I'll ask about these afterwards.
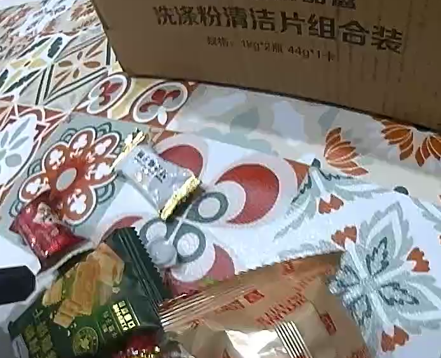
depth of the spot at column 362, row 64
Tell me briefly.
17.6 cm.

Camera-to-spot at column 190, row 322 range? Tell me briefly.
Maybe 12.0 cm.

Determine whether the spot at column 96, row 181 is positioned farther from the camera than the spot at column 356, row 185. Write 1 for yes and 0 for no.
1

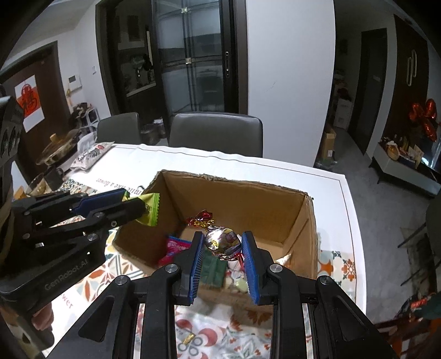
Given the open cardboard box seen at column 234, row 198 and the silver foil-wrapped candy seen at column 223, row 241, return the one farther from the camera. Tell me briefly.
I'd go with the open cardboard box.

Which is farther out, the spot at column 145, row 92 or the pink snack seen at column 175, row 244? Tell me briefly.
It's the spot at column 145, row 92.

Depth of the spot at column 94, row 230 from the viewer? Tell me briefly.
The spot at column 94, row 230 sits about 8.0 cm away.

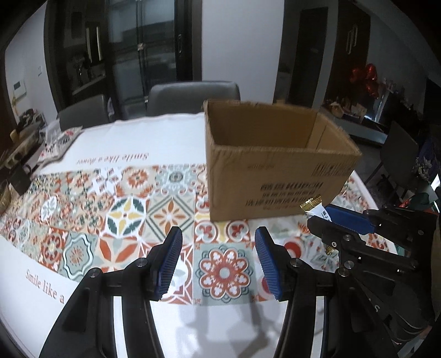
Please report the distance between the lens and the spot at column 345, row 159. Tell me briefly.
Approximately 18.9 cm.

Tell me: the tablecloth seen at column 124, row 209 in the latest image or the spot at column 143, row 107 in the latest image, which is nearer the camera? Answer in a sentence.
That would be the tablecloth seen at column 124, row 209 in the latest image.

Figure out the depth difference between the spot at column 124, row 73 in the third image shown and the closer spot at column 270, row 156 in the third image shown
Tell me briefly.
88.8 cm farther.

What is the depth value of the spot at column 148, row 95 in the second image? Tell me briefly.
Estimated at 199.7 cm.

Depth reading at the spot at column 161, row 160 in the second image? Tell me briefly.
Its depth is about 57.6 cm.

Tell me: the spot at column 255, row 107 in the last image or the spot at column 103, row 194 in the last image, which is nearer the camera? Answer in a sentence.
I'd say the spot at column 255, row 107 in the last image.

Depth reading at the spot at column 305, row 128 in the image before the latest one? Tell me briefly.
112.2 cm or so.

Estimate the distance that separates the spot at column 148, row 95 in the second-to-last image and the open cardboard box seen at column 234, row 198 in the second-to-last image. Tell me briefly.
Straight line: 246.5 cm.

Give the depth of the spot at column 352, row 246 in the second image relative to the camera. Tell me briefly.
29.6 cm from the camera.

